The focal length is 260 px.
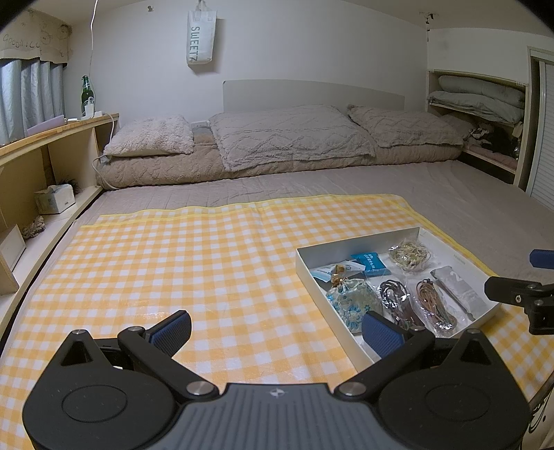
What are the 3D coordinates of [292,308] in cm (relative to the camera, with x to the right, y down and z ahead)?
(2.4, 8.9, 40.7)

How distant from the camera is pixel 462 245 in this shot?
560mm

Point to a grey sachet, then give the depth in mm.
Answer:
(459, 287), 384 mm

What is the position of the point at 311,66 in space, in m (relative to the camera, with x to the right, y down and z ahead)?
(0.188, -1.027, 1.152)

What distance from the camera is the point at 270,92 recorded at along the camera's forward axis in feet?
3.89

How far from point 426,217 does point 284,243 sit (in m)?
0.46

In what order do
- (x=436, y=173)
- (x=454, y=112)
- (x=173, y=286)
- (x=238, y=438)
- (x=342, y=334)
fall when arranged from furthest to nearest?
(x=454, y=112), (x=436, y=173), (x=173, y=286), (x=342, y=334), (x=238, y=438)

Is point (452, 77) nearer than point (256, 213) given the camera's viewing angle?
No

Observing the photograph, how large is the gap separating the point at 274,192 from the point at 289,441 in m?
0.83

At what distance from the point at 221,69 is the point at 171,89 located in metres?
0.28

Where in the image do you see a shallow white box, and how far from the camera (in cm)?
(360, 242), 50.2 cm

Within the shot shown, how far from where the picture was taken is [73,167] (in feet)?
2.58

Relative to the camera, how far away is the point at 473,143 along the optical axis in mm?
1214

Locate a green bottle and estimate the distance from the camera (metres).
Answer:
(87,92), 0.836 metres

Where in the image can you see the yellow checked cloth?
(194, 263)

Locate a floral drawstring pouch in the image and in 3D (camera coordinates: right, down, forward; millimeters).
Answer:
[351,301], at (108, 71, 361)

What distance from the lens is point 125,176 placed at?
2.826 feet

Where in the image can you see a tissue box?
(55,199)

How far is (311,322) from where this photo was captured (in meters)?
0.38

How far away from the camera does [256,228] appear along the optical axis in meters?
0.64

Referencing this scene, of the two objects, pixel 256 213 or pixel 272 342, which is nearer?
pixel 272 342

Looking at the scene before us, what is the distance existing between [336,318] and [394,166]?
3.549 feet

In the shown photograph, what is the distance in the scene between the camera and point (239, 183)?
931 millimetres
